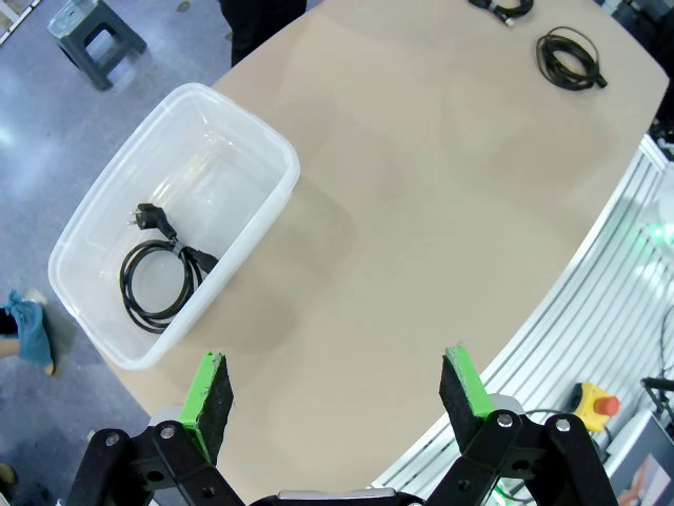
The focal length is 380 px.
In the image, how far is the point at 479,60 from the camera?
1.823ft

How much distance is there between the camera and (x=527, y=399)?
62.6cm

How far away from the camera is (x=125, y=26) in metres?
1.397

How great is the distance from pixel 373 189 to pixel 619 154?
1.524 feet

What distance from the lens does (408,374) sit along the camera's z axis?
0.494m

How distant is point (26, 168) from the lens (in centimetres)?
155.2

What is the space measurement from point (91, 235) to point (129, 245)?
6.7cm

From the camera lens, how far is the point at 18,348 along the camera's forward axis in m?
1.194

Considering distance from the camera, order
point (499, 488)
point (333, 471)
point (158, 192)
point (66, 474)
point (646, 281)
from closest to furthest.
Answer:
point (333, 471) → point (158, 192) → point (499, 488) → point (646, 281) → point (66, 474)

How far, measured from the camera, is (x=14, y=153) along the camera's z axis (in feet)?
5.151

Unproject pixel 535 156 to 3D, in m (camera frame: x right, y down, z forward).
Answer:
(0.316, -0.164, 0.531)

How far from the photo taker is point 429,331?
1.645 ft

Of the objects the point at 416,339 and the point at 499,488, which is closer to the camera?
the point at 416,339

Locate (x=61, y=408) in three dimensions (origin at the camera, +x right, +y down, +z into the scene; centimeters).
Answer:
(-129.4, 69.9, 137.5)

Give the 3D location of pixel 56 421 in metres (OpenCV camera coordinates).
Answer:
(-1.345, 0.773, 1.367)

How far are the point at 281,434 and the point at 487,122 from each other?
55.5cm

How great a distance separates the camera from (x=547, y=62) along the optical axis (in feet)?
1.767

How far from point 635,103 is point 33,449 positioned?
265.5 centimetres

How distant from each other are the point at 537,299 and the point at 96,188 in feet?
2.060

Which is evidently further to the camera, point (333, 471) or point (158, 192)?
point (158, 192)

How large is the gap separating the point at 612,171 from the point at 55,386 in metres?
2.139

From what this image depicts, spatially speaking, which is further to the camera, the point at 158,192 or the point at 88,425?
the point at 88,425

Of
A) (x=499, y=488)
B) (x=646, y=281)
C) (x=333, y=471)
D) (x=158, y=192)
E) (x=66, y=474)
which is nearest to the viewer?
(x=333, y=471)
